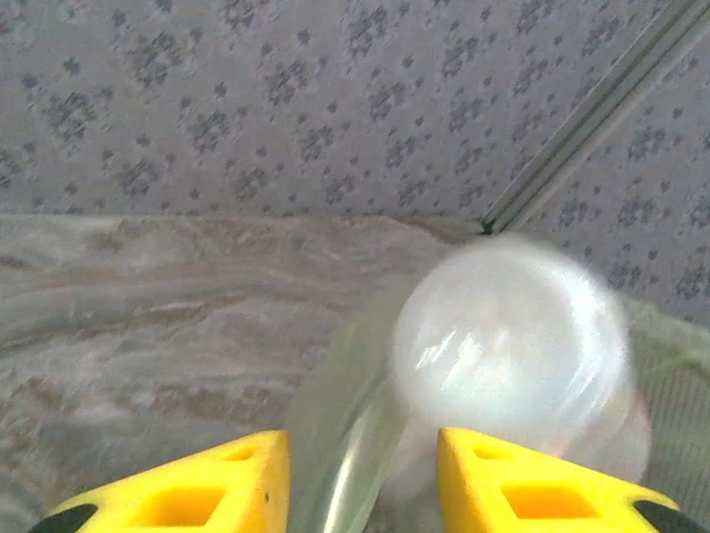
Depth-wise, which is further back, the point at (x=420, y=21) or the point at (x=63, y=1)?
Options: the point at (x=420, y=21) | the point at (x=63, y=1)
the point at (x=420, y=21)

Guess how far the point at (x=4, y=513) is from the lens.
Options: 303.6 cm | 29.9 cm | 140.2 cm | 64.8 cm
29.9 cm

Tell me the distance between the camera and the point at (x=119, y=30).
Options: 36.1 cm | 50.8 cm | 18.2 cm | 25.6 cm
36.1 cm

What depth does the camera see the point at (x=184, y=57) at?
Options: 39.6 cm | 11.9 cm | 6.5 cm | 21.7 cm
39.6 cm

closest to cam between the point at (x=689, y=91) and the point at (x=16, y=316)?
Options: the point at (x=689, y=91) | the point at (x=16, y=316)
the point at (x=16, y=316)

